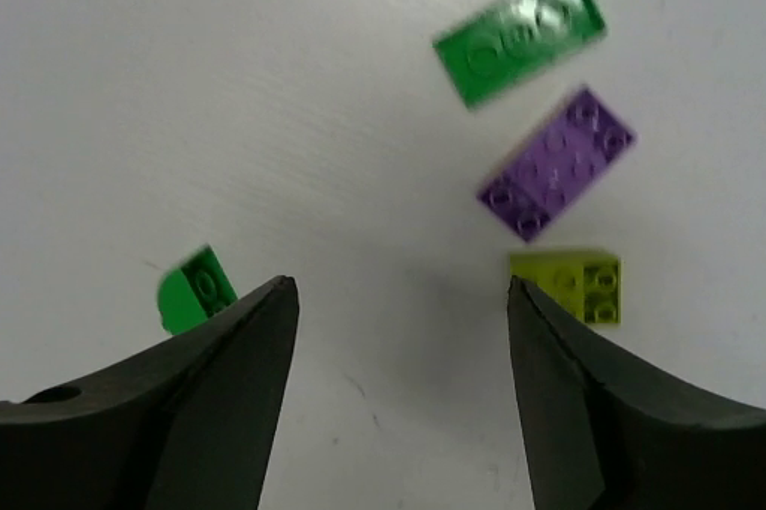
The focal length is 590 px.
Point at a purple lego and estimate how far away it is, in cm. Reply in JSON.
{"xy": [564, 159], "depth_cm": 23.7}
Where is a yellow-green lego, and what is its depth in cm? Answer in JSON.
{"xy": [581, 278], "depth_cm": 25.0}
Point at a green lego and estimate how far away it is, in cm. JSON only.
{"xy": [548, 17], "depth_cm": 23.7}
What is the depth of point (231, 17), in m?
0.246
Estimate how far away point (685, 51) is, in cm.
23.9
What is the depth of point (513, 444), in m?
0.300
